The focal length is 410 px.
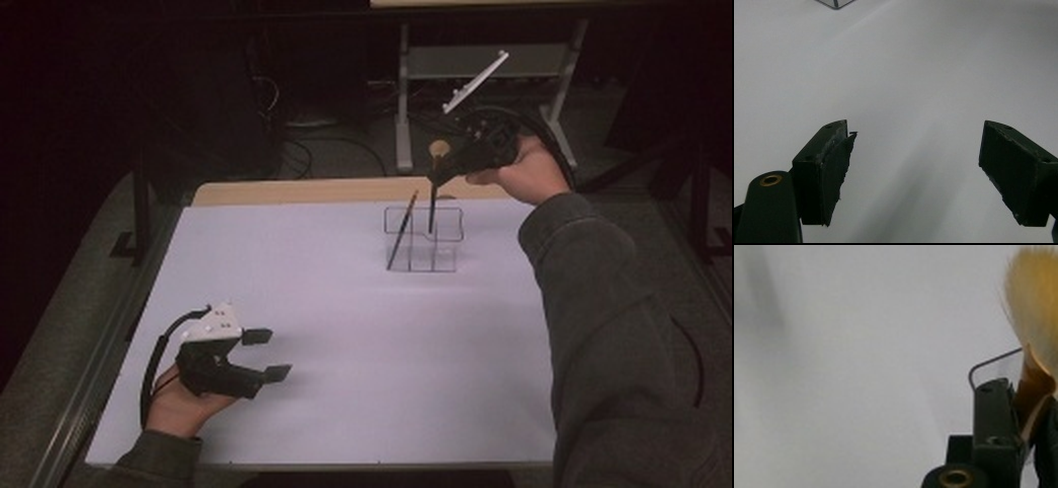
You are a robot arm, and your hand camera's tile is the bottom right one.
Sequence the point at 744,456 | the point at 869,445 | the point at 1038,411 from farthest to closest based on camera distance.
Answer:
the point at 744,456, the point at 869,445, the point at 1038,411

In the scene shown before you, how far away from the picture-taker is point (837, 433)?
1.157 ft

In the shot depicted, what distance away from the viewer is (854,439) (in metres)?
0.346

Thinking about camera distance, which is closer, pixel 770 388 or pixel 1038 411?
pixel 1038 411

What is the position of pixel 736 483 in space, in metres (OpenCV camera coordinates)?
(-0.125, 0.095, 0.361)

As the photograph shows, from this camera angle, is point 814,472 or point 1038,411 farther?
point 814,472

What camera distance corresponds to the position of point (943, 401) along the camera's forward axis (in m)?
0.337

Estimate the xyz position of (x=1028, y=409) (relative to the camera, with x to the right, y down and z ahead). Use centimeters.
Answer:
(3.0, 1.0, 8.9)

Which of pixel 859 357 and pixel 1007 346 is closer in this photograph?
pixel 1007 346

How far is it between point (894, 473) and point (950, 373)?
0.093 meters

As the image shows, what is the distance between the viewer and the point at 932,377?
349 millimetres

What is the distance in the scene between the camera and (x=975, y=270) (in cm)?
38.1

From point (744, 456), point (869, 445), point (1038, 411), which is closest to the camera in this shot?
point (1038, 411)

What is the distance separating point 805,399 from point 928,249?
0.181m

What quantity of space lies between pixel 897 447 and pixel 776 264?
233mm

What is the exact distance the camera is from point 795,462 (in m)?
0.353

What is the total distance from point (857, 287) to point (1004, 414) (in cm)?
33.9

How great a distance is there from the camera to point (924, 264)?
15.71 inches

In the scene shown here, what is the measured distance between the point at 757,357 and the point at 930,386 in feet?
0.540

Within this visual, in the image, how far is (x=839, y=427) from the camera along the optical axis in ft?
1.163

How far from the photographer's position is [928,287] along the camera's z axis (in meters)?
0.388

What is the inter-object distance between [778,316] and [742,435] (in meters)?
0.116

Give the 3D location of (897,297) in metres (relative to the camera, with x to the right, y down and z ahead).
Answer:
(0.004, -0.064, 0.392)
